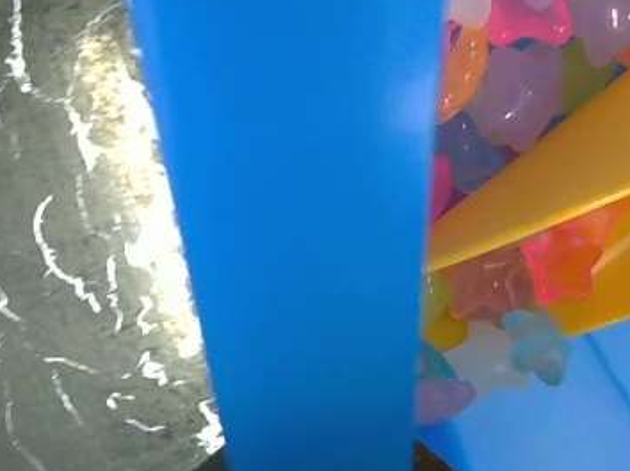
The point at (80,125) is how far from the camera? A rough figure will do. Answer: 8 inches
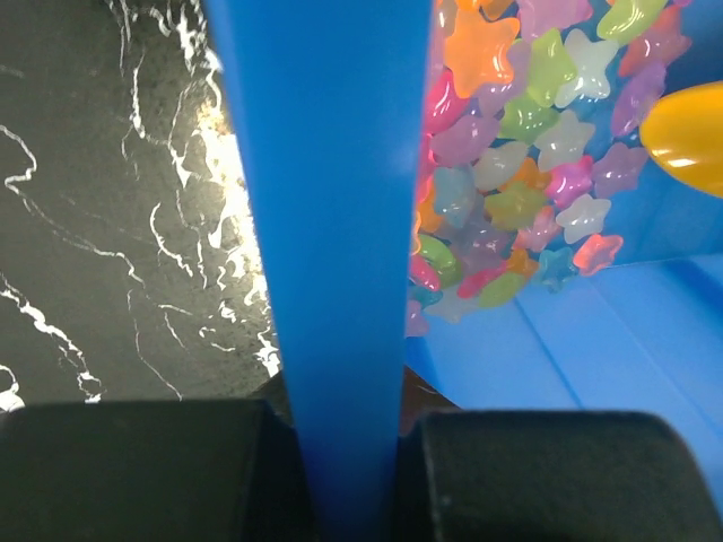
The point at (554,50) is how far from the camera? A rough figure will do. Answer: 5 inches
